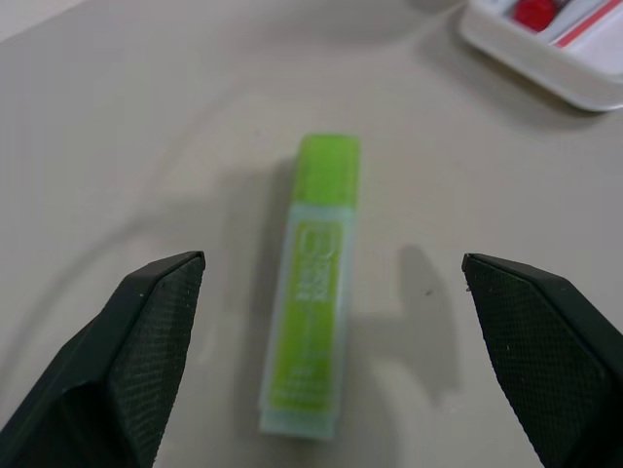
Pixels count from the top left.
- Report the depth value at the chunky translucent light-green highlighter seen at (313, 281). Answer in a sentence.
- From the lens, the chunky translucent light-green highlighter seen at (313, 281) is about 11.5 cm away.
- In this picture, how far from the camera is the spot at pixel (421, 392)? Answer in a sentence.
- In this image, the depth of the spot at pixel (421, 392) is roughly 11.5 cm.
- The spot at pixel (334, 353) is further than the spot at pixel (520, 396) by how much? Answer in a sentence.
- The range offset of the spot at pixel (334, 353) beyond the spot at pixel (520, 396) is 2.9 cm.
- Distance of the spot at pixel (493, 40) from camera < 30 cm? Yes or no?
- yes
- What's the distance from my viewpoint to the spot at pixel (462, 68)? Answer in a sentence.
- The distance from the camera to the spot at pixel (462, 68) is 17.9 cm.
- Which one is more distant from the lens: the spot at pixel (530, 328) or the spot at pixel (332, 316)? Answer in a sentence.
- When the spot at pixel (530, 328) and the spot at pixel (332, 316) are compared by camera distance, the farther is the spot at pixel (332, 316).
